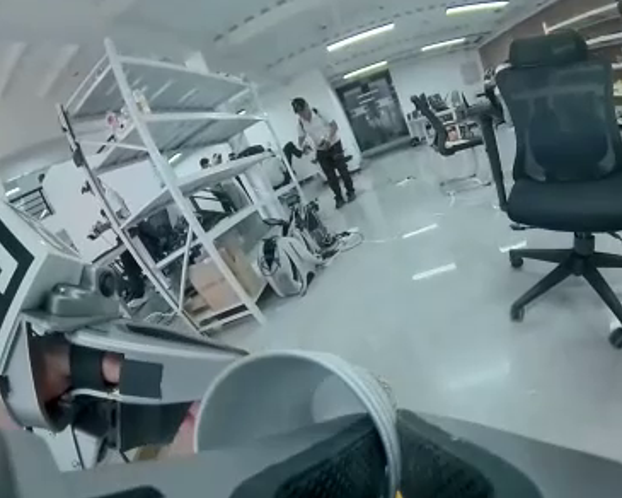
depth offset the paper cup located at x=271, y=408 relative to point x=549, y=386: -34.8 centimeters.
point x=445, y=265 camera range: 128.5 centimeters.
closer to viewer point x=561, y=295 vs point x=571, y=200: Point x=571, y=200.
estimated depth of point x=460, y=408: 58.5 centimeters.
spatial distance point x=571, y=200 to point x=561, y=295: 49.3 centimeters.
